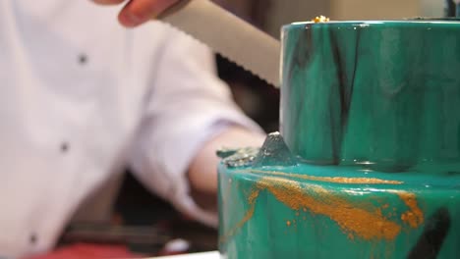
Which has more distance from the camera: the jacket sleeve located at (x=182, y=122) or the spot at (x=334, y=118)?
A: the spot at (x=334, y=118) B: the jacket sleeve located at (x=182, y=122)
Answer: B
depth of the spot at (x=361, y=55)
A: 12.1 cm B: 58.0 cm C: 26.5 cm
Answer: B
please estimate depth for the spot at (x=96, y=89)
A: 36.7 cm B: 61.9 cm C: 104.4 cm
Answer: C
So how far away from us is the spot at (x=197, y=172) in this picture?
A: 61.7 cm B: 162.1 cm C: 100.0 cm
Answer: C
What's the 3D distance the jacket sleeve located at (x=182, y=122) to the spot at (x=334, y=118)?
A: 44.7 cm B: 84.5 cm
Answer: A
